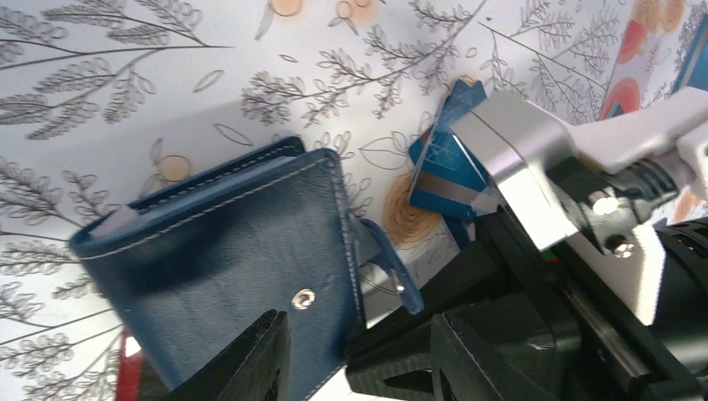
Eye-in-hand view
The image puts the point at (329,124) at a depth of 13.9 centimeters.
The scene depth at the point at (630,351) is 10.9 centimeters.
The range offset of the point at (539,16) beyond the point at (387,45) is 4.1 centimeters.
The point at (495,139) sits 10.6 centimeters from the camera.
